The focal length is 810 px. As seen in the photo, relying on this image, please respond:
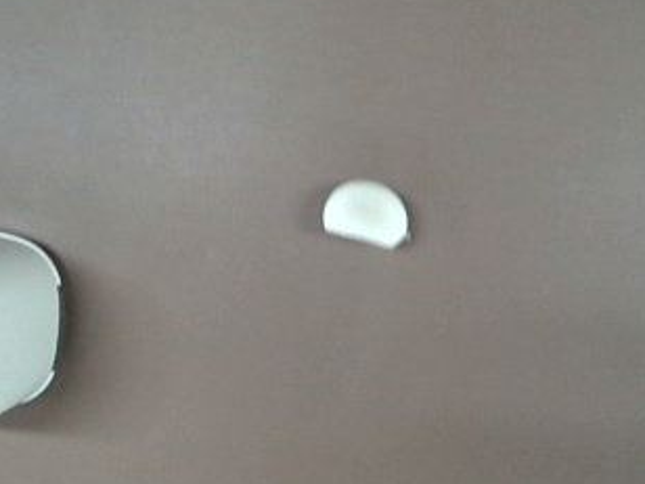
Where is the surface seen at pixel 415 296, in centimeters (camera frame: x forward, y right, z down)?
(63.4, 7.2, 4.3)

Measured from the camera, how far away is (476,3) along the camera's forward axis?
621mm

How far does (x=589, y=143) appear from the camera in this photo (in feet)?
2.04

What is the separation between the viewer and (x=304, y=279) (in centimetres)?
63.7

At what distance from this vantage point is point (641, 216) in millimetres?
624

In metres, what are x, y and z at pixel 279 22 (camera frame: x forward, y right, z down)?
(0.628, -0.033, -0.164)

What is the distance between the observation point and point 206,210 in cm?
63.8

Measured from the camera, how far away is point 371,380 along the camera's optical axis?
639mm

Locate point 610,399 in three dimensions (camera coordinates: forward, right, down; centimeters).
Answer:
(63.1, 22.6, 12.4)

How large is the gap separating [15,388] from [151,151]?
0.677 ft

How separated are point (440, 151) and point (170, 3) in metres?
0.23

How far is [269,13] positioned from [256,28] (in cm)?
1.4

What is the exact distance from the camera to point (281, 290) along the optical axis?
638 mm

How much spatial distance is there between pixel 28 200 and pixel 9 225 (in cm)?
2.6

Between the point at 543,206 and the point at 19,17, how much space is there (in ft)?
1.40

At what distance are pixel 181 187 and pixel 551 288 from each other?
298mm

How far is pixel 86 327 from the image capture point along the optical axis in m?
0.65

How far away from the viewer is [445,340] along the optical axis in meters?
0.64
